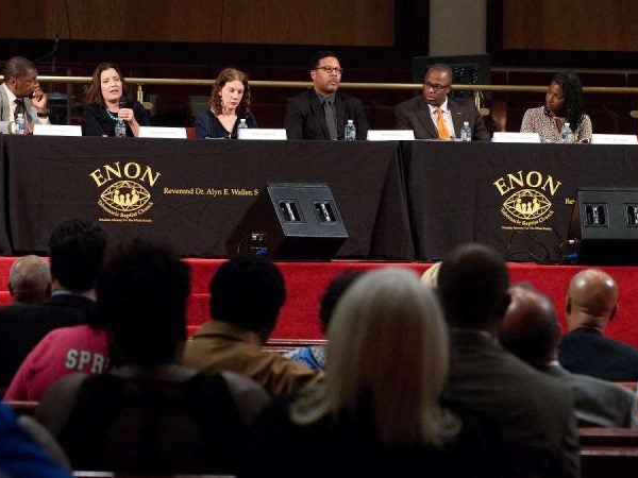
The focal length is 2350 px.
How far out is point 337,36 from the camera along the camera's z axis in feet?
81.4

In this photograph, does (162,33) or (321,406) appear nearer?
(321,406)

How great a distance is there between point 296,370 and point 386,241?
7805mm

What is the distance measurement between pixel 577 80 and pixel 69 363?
968 cm

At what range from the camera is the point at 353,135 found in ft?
46.5

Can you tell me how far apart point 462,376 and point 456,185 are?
884cm

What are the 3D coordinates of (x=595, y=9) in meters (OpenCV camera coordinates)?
(2.97, -2.47, 25.17)

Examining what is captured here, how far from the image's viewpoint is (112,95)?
45.0 ft

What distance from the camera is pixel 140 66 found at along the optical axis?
23361mm

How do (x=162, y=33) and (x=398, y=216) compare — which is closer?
(x=398, y=216)

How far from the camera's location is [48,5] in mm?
24023

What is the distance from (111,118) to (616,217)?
3211 mm

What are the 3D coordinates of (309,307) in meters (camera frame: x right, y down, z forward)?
(-0.04, 0.34, 11.65)

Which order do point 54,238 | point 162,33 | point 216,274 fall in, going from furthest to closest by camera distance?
point 162,33 > point 54,238 > point 216,274

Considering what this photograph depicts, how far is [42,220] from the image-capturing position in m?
12.6

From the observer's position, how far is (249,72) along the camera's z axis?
24004 mm

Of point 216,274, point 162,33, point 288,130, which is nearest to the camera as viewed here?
point 216,274

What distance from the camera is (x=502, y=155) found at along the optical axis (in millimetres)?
12975

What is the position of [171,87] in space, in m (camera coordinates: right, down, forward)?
(-1.44, -1.48, 22.92)

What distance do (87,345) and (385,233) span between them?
7.54 m

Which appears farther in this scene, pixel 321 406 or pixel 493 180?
pixel 493 180

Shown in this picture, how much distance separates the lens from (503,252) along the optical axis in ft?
42.3

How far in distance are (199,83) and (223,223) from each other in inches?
191
